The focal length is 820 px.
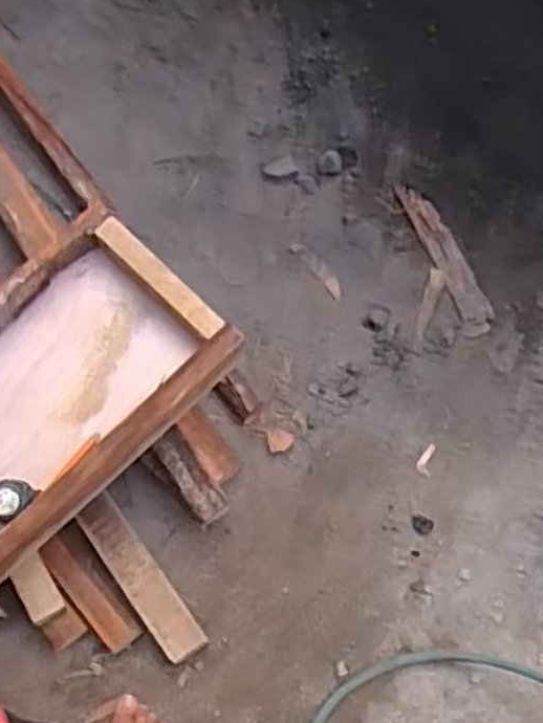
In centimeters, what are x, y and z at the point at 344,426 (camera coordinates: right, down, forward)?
(12.4, 11.8, 142.0)

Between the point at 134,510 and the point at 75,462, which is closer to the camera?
the point at 75,462

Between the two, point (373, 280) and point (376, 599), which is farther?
point (373, 280)

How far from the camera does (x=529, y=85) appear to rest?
1542 mm

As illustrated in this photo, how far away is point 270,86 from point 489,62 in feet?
1.25

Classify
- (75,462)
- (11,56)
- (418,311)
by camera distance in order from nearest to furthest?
1. (75,462)
2. (418,311)
3. (11,56)

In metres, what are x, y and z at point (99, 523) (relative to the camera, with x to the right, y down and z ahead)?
(-0.276, 0.260, 1.287)

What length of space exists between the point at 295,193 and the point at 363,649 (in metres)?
0.82

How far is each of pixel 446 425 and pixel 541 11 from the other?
73.4 cm

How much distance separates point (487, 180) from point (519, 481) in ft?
1.73

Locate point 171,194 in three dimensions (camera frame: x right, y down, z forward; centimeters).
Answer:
(-18.4, -29.0, 159.4)

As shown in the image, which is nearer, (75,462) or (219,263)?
(75,462)

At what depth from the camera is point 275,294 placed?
1513 mm

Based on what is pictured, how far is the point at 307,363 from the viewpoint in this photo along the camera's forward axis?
1458 millimetres

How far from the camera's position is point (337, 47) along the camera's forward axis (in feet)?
5.38

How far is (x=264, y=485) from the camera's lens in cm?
136.8

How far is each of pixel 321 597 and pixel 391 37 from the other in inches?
39.38

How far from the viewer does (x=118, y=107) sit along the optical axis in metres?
1.66

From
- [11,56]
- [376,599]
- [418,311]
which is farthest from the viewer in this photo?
[11,56]

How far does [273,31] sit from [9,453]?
96.5 cm

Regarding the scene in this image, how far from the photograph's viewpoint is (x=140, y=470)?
134.6cm

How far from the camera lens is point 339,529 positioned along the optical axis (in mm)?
1344

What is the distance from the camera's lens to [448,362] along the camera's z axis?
1.47 m
